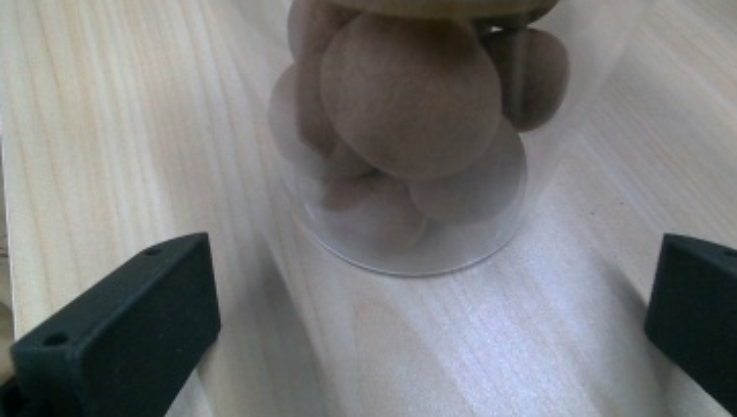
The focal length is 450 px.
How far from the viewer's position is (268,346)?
0.13 metres

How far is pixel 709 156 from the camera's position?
15.8 cm

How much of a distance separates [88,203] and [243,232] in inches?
2.22

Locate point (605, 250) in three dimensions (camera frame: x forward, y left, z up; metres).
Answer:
(0.141, -0.078, -0.014)

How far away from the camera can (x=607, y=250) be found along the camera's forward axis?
14.1 centimetres

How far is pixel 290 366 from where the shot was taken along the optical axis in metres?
0.13

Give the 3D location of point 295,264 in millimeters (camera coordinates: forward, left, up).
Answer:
(143, 23, -18)

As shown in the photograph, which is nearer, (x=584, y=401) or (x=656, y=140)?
(x=584, y=401)

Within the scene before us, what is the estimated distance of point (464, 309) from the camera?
0.13m

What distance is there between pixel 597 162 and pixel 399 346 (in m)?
0.10

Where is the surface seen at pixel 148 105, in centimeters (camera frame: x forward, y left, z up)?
(18.0, 8.6, 4.0)

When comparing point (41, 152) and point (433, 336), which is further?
point (41, 152)

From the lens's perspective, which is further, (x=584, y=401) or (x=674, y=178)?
(x=674, y=178)

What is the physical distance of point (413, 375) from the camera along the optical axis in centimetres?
12.4

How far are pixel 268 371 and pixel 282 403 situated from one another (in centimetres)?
1.0

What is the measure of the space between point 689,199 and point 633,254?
3.2 centimetres

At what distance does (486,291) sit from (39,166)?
0.16 m

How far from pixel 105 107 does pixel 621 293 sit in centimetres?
19.9

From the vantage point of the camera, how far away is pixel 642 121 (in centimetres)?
16.6

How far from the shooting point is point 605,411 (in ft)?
0.38

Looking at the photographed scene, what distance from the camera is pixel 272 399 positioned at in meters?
0.12
